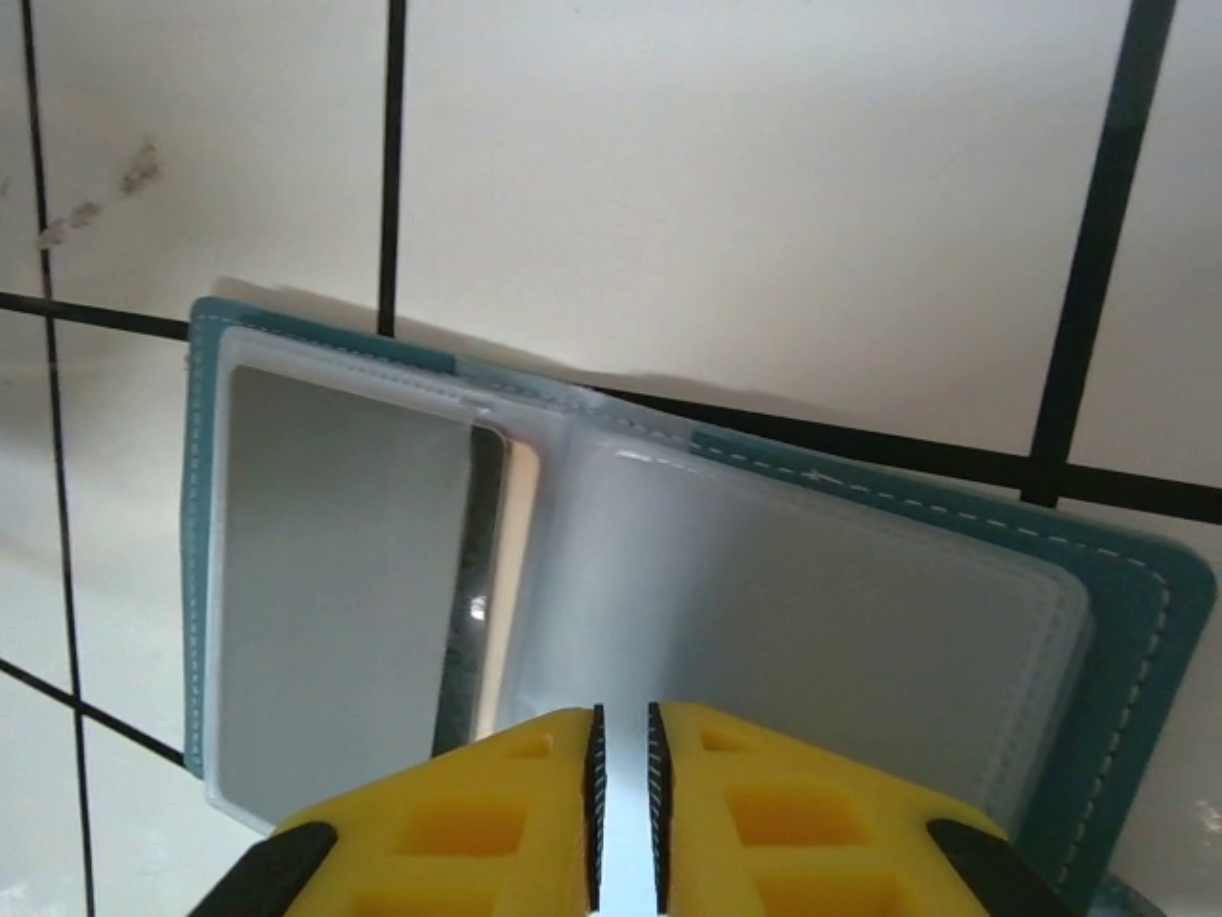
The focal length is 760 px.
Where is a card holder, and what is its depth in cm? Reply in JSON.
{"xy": [694, 562], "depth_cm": 10.3}
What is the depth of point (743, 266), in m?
0.099
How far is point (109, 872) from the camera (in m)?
0.199
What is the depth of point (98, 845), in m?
0.200
